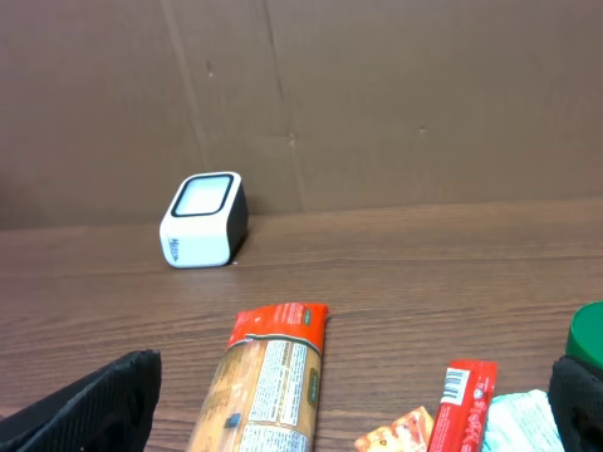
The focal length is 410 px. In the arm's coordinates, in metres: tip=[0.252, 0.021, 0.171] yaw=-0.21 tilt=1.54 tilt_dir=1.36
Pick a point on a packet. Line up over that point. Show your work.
Packet: at (269, 382)
Where the gripper would land: below the image
Offset right in the image ≈ -0.080 m
Offset up in the image ≈ 0.140 m
Image right, in the arm's axes = (cos(yaw), sin(yaw)) = (cos(-0.21), sin(-0.21)) = (0.978, -0.208)
Image up, in the arm's axes = (-sin(yaw), cos(yaw)) = (0.208, 0.978)
Move = offset right × image right + offset up × image up = -0.080 × (0.978, -0.208) + 0.140 × (0.208, 0.978) = (-0.049, 0.154) m
New position = tip + move = (0.252, 0.021) + (-0.049, 0.154) = (0.203, 0.175) m
Length of the move = √((-0.049)² + 0.154²) = 0.162 m
Lined up already (within 0.02 m)? 0.162 ≥ 0.02, so no
